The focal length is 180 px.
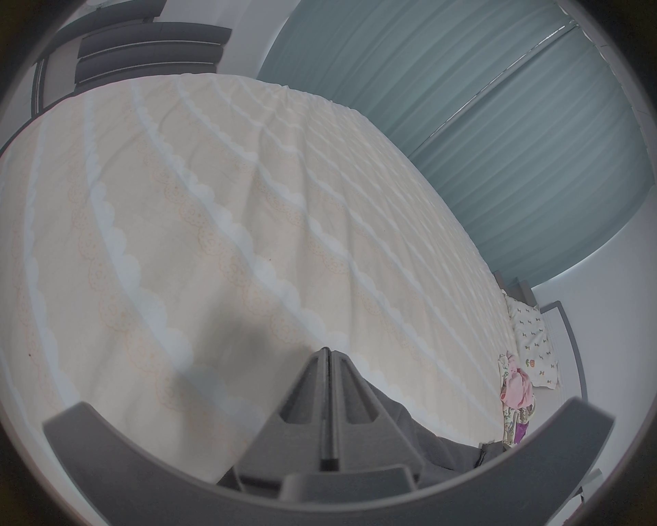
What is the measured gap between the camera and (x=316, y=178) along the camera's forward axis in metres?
0.23

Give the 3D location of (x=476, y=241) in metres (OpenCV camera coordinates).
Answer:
(1.242, -0.180, 1.205)

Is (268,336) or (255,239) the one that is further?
(255,239)

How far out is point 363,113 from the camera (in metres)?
1.10

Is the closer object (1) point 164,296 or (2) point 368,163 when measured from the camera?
(1) point 164,296

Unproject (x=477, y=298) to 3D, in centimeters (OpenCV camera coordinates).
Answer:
(46.7, 11.2, 44.6)

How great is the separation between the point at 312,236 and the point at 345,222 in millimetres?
58

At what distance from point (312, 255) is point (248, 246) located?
5.6 centimetres

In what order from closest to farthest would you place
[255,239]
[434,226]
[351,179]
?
[255,239]
[351,179]
[434,226]

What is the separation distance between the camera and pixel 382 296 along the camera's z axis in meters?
0.19

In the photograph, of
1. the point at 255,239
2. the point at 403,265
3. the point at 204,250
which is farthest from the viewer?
the point at 403,265

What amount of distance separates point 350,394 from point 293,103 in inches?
21.54

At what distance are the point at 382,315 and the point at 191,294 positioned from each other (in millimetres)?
169

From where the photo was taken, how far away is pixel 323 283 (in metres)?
0.15

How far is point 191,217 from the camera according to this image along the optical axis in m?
0.11

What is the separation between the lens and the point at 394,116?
1020 mm

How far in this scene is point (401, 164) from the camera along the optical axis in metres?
0.65

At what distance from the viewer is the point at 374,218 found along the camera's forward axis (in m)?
0.26

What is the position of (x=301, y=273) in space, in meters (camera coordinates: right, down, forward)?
(-0.021, 0.008, 0.146)

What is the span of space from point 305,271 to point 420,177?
880 mm

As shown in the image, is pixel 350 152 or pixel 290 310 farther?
pixel 350 152

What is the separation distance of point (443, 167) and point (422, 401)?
4.727 ft
